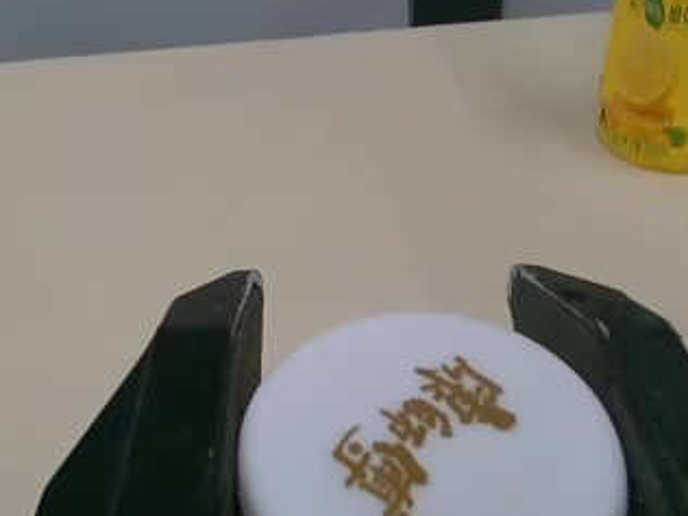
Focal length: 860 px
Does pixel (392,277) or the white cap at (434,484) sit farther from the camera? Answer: pixel (392,277)
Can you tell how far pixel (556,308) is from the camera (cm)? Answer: about 8.6 centimeters
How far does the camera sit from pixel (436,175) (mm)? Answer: about 377 millimeters
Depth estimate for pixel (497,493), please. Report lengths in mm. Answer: about 66 millimeters
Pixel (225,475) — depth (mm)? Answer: about 65 millimeters
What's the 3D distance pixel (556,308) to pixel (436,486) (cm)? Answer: about 2.8 centimeters
